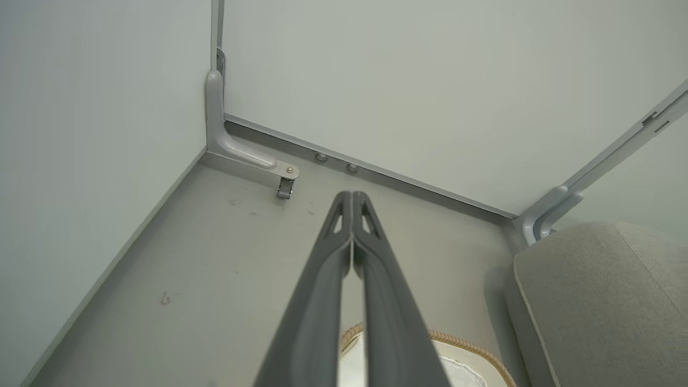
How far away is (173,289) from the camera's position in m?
0.438

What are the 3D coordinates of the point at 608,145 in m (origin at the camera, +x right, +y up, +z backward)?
(0.665, 0.100, -0.632)

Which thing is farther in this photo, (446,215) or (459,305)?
(446,215)

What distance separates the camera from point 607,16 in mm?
445

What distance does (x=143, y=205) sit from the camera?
15.55 inches

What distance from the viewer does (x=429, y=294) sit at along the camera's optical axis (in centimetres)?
61.1

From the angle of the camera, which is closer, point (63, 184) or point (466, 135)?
point (63, 184)

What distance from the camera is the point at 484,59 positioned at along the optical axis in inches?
20.57

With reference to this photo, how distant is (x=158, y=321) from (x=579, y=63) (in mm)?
905

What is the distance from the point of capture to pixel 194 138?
19.61 inches

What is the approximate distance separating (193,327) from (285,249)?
21.0 cm

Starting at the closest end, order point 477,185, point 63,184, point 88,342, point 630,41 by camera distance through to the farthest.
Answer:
1. point 63,184
2. point 88,342
3. point 630,41
4. point 477,185

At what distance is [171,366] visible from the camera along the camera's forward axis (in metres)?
0.371

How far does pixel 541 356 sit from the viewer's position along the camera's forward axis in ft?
1.576

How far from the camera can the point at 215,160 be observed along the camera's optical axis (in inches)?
25.67

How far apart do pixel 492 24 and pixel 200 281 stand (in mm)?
712

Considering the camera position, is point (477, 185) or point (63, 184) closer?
point (63, 184)

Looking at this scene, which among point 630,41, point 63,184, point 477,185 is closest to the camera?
point 63,184

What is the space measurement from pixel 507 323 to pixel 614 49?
2.087 feet

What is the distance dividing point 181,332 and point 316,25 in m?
0.591

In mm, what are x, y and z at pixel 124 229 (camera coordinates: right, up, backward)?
(-316, -64, -365)

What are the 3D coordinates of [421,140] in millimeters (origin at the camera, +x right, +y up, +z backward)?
(195, 115, -668)

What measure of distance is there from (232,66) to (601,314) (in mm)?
840
